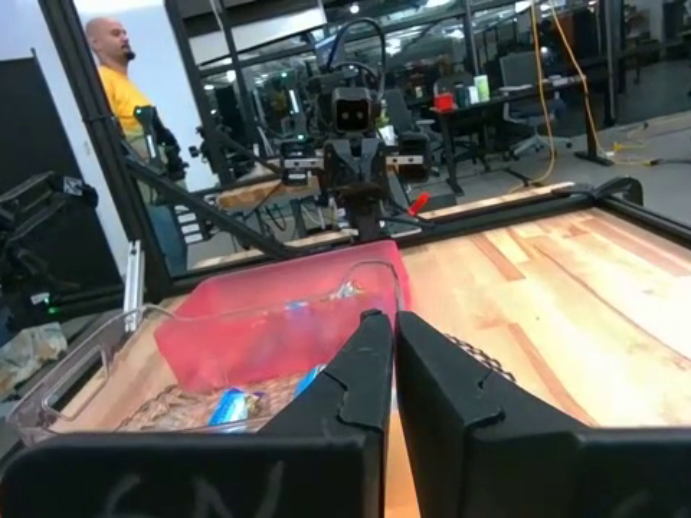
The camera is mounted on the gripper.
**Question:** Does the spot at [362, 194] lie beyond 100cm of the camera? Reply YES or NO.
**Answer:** NO

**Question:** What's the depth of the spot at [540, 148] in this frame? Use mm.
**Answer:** Roughly 4737mm.

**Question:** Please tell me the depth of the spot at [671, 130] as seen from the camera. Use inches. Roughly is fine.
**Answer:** 176in, roughly.

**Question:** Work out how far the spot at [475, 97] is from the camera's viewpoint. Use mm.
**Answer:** About 3735mm from the camera.

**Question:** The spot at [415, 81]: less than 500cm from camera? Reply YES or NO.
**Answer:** YES

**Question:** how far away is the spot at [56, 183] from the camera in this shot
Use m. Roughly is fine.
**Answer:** 0.90m.

